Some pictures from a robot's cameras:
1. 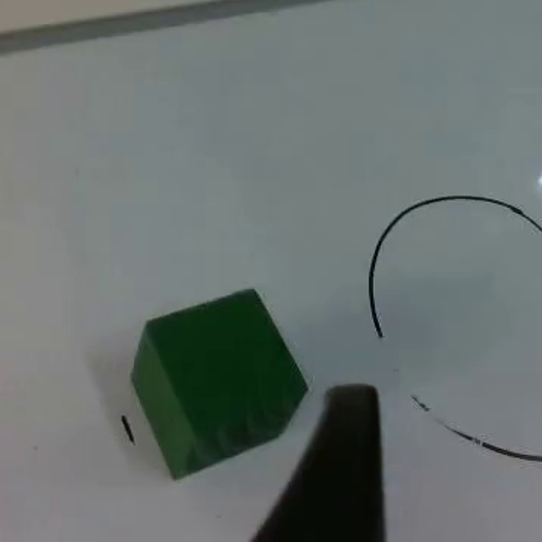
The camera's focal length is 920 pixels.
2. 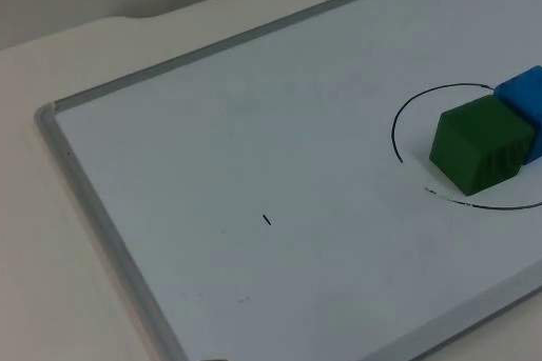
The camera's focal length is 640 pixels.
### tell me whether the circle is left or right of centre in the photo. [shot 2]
right

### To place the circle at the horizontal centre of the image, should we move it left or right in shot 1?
left

